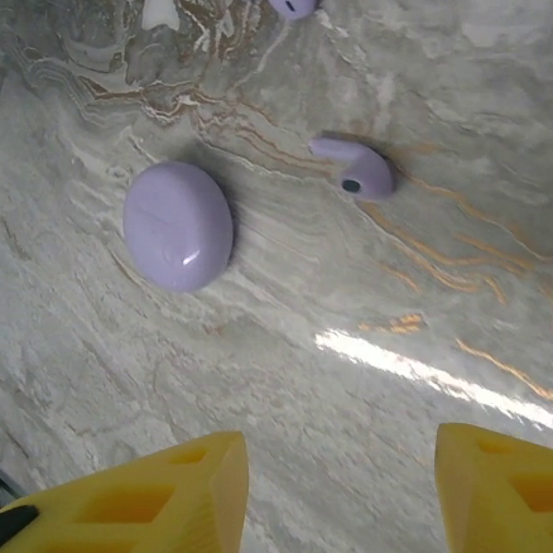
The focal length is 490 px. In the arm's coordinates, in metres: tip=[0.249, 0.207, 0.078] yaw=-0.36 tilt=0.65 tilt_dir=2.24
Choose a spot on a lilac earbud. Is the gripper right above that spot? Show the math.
Lilac earbud: pixel (365, 179)
Going straight down, the gripper lands at: (457, 356)
Gap right in the picture ≈ -0.022 m
Gap up in the picture ≈ 0.052 m
Picture right, in the arm's axes = (cos(yaw), sin(yaw)) = (cos(-0.36), sin(-0.36)) = (0.936, -0.352)
Picture up, in the arm's axes = (-sin(yaw), cos(yaw)) = (0.352, 0.936)
Move = gap right × picture right + gap up × picture up = -0.022 × (0.936, -0.352) + 0.052 × (0.352, 0.936) = (-0.002, 0.056) m
Target = tip + move = (0.249, 0.207) + (-0.002, 0.056) = (0.247, 0.263) m
Distance to move = √((-0.002)² + 0.056²) = 0.056 m
Lined up (within 0.02 m)? 0.056 ≥ 0.02, so no
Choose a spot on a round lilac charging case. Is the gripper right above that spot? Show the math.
Round lilac charging case: pixel (177, 219)
Going straight down, the gripper lands at: (457, 356)
Gap right in the picture ≈ -0.095 m
Gap up in the picture ≈ 0.041 m
Picture right, in the arm's axes = (cos(yaw), sin(yaw)) = (cos(-0.36), sin(-0.36)) = (0.936, -0.352)
Picture up, in the arm's axes = (-sin(yaw), cos(yaw)) = (0.352, 0.936)
Move = gap right × picture right + gap up × picture up = -0.095 × (0.936, -0.352) + 0.041 × (0.352, 0.936) = (-0.074, 0.072) m
Target = tip + move = (0.249, 0.207) + (-0.074, 0.072) = (0.175, 0.279) m
Distance to move = √((-0.074)² + 0.072²) = 0.103 m
Lined up (within 0.02 m)? 0.103 ≥ 0.02, so no
